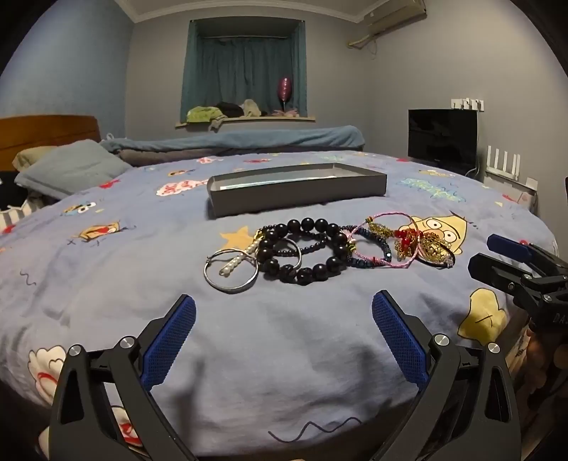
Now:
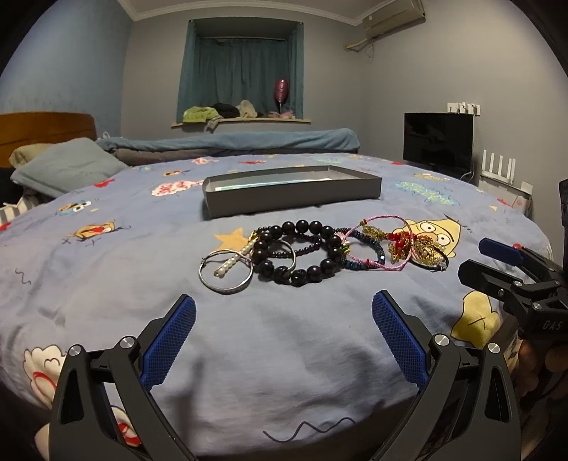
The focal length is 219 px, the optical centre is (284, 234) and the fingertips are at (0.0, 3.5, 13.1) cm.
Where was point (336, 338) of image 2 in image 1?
[343, 337]
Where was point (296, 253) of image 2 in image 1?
[301, 251]
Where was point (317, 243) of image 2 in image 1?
[322, 240]
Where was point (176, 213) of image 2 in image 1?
[181, 213]
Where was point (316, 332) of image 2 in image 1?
[323, 331]
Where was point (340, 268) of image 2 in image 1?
[346, 266]
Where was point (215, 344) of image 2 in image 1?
[220, 343]
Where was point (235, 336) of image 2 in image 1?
[241, 336]
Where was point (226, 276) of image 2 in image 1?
[232, 275]
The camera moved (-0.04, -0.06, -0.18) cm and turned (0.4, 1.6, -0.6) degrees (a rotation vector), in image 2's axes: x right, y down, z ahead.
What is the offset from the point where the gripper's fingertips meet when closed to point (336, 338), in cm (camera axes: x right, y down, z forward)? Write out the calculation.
In image 1: (343, 337)
Lens distortion: too large to triangulate
Depth by eye ≈ 12.7 cm
Right of the camera ≈ 3.3 cm
Down from the camera ≈ 6.7 cm
From the fingertips = (right, down, depth) − fingertips = (3.3, 6.7, 12.7) − (0.0, 3.5, 13.1) = (3.3, 3.2, -0.4) cm
Would closing now pinch that exact spot? no
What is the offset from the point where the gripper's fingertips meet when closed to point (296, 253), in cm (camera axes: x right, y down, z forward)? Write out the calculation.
In image 1: (301, 251)
Lens distortion: small
Corrected for the turn = (301, 251) rotated by (-0.4, -1.6, 0.6) degrees = (295, 253)
Parallax in x = 295 − 296 = -1 px, too small to triangulate
Depth by eye ≈ 21.3 cm
Right of the camera = (x − centre x) × depth ÷ focal length = (296 − 284) × 21.3 ÷ 219 = 1.2 cm
Down from the camera = (y − centre y) × depth ÷ focal length = (253 − 234) × 21.3 ÷ 219 = 1.8 cm
From the fingertips = (right, down, depth) − fingertips = (1.2, 1.8, 21.3) − (0.0, 3.5, 13.1) = (1.2, -1.7, 8.2) cm
Would closing now pinch that exact spot? no
